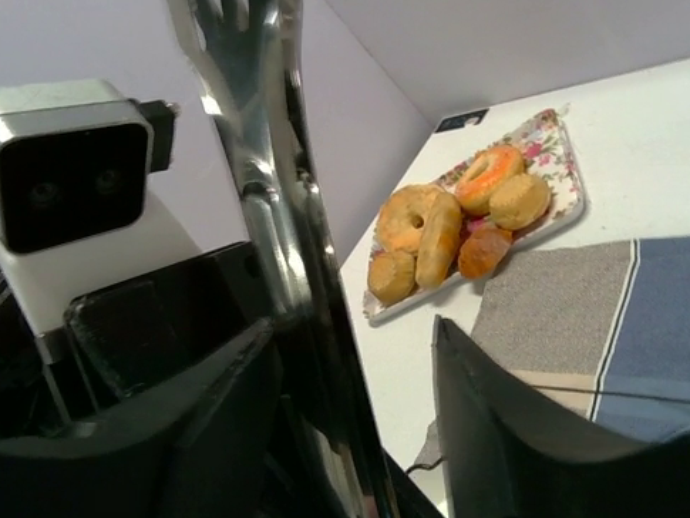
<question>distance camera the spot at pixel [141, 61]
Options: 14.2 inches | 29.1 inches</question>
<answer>29.1 inches</answer>
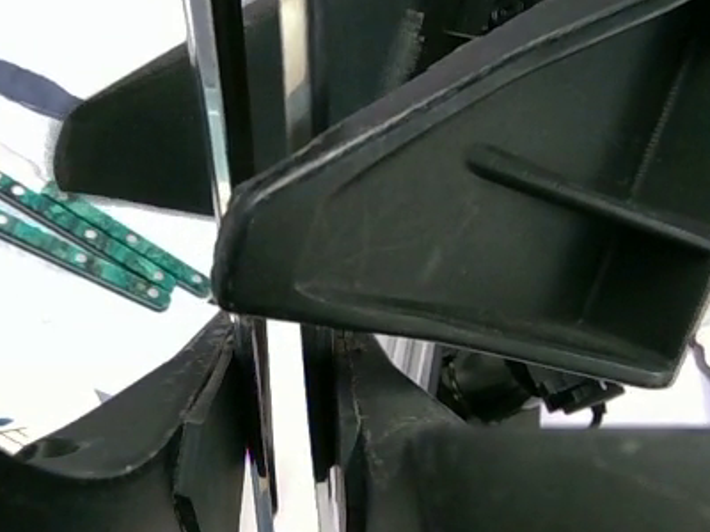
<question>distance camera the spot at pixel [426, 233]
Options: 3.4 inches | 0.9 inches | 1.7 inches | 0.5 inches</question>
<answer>3.4 inches</answer>
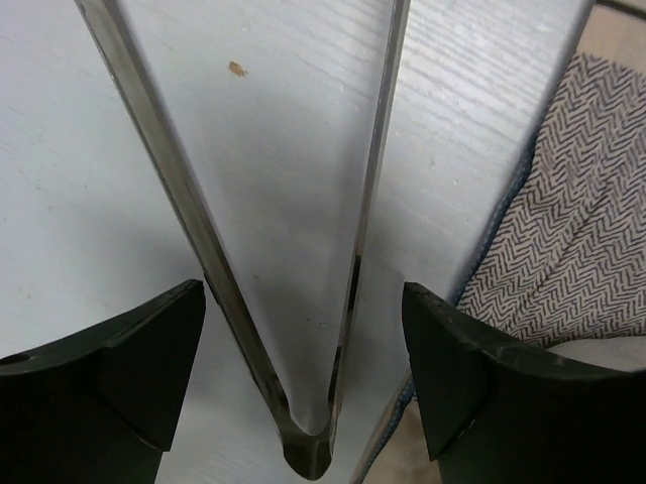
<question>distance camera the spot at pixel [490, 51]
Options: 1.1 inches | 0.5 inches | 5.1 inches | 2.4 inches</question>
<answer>5.1 inches</answer>
